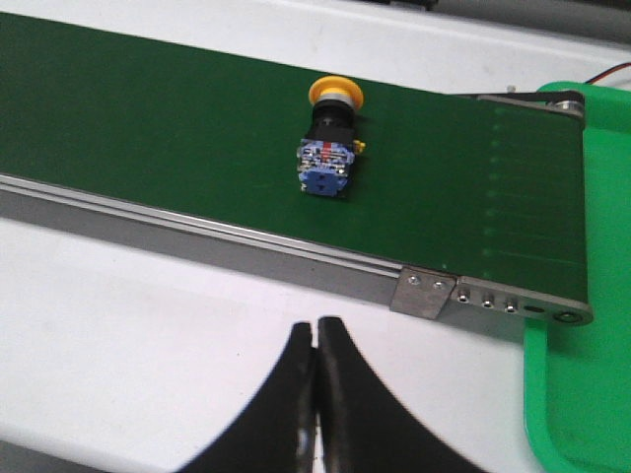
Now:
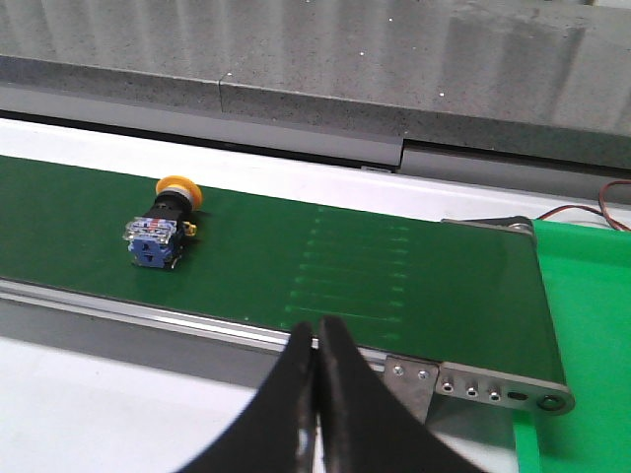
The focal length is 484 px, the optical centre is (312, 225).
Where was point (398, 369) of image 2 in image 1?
[414, 278]
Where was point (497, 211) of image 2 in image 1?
[545, 67]
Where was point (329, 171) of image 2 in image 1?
[351, 11]
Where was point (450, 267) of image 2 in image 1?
[481, 160]
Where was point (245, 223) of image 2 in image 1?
[251, 102]
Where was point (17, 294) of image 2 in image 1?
[15, 187]
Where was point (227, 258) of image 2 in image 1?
[233, 149]
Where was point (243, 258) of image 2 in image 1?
[251, 149]
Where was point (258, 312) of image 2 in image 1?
[269, 217]
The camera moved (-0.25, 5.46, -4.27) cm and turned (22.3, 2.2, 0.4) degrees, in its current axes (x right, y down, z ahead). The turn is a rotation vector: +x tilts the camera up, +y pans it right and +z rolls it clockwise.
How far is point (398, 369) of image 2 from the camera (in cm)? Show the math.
Match in image 1: (414, 278)
Lens distortion: small
Without the rotation = (414, 278) rotated by (-22.3, -2.2, -0.4) degrees = (408, 486)
Disparity in y = 486 − 369 = 117 px
Pixels from centre = 486 − 225 = 261 px
Depth = (focal length × move down − pixels from centre × move ahead) ÷ disparity = (484 × 5.46 − 261 × (-4.27)) ÷ 117 = (2642.64 − (-1114.47)) ÷ 117 = 3757.11 ÷ 117 = 32.1 cm
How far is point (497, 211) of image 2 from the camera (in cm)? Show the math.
Match in image 1: (545, 67)
Lens distortion: small
Without the rotation = (545, 67) rotated by (-22.3, -2.2, -0.4) degrees = (512, 260)
Disparity in y = 260 − 211 = 49 px
Pixels from centre = 260 − 225 = 35 px
Depth = (focal length × move down − pixels from centre × move ahead) ÷ disparity = (484 × 5.46 − 35 × (-4.27)) ÷ 49 = (2642.64 − (-149.45)) ÷ 49 = 2792.09 ÷ 49 = 57.0 cm
